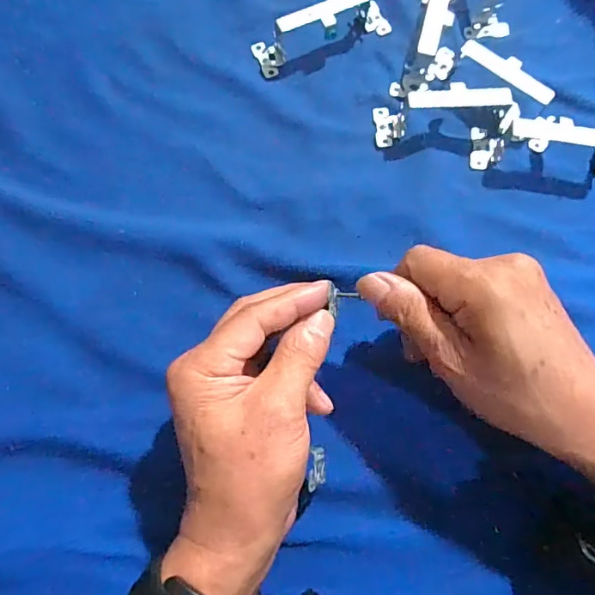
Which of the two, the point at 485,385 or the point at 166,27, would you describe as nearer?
the point at 485,385

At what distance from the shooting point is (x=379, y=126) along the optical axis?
1.154 feet

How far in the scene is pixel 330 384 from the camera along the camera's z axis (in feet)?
0.996

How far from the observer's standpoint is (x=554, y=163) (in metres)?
0.347

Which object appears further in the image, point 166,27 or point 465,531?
point 166,27

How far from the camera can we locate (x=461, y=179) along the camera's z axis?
0.343 meters

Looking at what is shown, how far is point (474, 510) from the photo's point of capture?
0.282m

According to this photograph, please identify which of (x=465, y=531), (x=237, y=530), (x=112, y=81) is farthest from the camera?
(x=112, y=81)

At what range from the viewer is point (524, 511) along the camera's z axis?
0.894 ft

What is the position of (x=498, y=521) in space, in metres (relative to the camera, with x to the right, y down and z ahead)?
(0.110, 0.123, 0.278)

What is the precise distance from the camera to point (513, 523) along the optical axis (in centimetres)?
27.5

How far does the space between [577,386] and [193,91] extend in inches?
12.42

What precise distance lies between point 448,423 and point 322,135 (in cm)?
21.3

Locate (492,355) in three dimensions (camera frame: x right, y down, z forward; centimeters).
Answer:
(8.9, 2.6, 22.7)

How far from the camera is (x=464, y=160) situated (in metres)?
0.346

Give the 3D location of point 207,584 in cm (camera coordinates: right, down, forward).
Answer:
(-3.9, 12.4, 21.9)

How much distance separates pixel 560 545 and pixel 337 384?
143mm

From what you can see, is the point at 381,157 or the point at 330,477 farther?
the point at 381,157

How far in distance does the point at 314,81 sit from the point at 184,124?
0.104 metres

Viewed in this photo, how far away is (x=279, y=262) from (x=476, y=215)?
0.140 meters

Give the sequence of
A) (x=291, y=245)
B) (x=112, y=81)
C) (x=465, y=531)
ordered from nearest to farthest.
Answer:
(x=465, y=531), (x=291, y=245), (x=112, y=81)

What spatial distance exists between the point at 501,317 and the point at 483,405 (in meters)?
0.047

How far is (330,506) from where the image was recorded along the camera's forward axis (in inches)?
11.34
